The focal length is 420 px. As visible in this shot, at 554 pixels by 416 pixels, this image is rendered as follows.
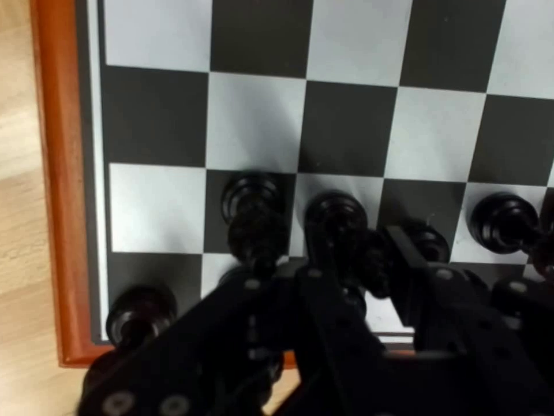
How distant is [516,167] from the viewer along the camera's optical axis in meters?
0.191

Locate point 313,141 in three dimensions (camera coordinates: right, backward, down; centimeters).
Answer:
(1.6, -18.0, -2.8)

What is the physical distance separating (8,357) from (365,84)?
8.82 inches

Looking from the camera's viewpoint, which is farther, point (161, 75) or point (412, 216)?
point (412, 216)

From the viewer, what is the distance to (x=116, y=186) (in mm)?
180

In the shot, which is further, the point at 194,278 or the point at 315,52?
the point at 194,278

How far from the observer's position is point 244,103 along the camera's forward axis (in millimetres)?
173

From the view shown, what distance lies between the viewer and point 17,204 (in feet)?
0.649

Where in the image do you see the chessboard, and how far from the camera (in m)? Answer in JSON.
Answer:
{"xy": [62, 174], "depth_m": 0.187}

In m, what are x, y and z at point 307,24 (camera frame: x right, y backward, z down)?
(0.012, -0.166, -0.072)

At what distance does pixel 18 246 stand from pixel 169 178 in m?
0.087

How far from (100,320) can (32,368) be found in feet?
0.204

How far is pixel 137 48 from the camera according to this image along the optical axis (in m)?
0.164

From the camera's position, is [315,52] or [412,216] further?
[412,216]

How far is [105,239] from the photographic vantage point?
0.616 ft

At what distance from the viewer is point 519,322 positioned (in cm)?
11.5

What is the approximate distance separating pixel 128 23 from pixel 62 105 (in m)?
0.046

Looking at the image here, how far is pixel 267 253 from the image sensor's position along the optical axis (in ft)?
0.479
